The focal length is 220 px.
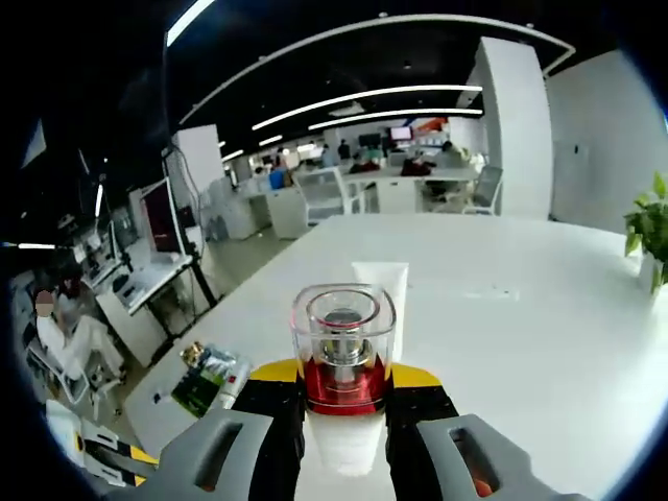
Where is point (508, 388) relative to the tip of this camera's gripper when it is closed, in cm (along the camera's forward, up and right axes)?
(9.1, -13.1, 22.4)

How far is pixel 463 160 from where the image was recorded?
300.2 centimetres

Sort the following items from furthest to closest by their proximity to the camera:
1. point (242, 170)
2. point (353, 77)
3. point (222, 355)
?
point (242, 170)
point (353, 77)
point (222, 355)

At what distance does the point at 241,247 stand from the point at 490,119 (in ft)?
12.716

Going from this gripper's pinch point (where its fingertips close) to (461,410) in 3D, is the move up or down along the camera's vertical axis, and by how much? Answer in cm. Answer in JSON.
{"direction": "down", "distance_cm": 14.5}

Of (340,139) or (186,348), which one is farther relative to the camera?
(340,139)

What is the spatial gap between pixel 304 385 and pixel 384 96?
5.410m

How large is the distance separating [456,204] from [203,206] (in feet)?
13.698

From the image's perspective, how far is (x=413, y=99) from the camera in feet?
12.467

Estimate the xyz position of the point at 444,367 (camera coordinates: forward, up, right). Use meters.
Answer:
(0.289, -0.163, 0.148)

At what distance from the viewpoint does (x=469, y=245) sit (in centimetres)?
61.9

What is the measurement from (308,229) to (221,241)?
1.980 meters

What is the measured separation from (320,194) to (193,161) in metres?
3.155

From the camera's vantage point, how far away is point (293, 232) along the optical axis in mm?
2835

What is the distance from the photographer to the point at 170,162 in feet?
9.066

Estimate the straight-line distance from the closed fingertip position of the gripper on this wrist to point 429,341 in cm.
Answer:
26.4

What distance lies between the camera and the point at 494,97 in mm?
1576

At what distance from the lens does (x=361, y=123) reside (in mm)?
4340

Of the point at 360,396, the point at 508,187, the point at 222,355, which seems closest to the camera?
the point at 360,396

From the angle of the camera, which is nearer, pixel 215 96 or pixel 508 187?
pixel 508 187

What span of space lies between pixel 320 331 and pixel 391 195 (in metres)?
2.247

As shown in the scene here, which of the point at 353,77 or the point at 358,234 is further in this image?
the point at 353,77

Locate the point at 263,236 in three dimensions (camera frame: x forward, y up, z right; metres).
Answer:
(3.332, 0.400, -1.334)

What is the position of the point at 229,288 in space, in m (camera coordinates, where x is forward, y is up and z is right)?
(2.049, -0.280, -1.224)

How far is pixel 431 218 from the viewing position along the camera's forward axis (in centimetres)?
88.1

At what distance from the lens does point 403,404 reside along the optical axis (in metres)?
0.069

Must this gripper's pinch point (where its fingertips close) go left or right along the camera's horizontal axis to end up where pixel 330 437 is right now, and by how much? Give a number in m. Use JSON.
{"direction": "left", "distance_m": 0.020}
